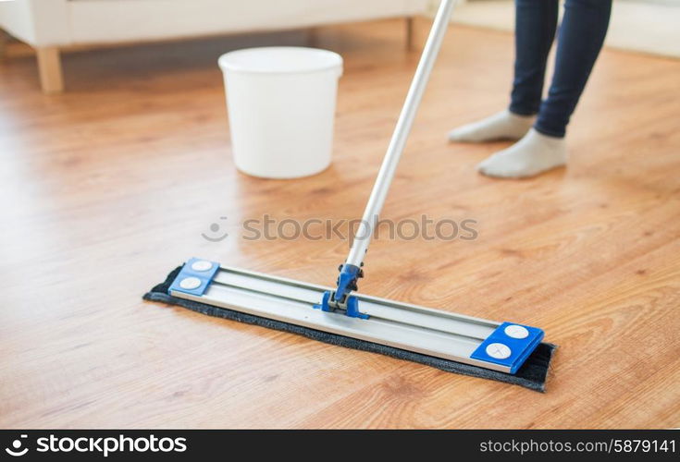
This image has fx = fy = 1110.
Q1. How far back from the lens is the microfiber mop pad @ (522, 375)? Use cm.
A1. about 159.4 centimetres

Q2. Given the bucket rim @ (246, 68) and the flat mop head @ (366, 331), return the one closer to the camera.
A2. the flat mop head

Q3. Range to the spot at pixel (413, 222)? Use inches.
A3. about 80.4 inches

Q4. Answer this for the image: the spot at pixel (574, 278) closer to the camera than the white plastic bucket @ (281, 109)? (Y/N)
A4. Y

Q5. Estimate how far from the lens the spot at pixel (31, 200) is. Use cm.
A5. about 210.9 centimetres

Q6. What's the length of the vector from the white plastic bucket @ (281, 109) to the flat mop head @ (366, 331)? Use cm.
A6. about 64.2 centimetres

